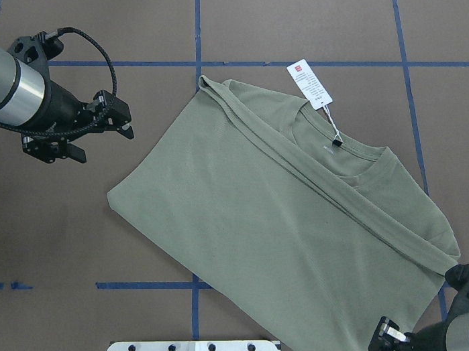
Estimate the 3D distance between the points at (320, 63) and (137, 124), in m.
0.365
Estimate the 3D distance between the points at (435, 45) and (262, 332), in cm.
62.9
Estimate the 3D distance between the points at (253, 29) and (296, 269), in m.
0.460
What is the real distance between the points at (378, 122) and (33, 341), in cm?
68.7
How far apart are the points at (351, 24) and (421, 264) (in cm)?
46.3
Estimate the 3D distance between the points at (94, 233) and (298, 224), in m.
0.341
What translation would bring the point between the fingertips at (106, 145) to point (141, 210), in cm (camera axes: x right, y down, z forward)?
4.5, 11.1, 6.1
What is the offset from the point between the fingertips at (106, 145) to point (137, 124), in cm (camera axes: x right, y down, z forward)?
2.6, -2.9, 14.3
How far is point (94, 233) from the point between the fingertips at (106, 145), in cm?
17.5
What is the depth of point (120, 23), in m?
0.930
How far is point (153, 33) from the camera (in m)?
0.927
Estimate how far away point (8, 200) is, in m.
0.799
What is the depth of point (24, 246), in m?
0.774
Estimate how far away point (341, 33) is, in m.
0.927
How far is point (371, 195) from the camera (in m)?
0.808
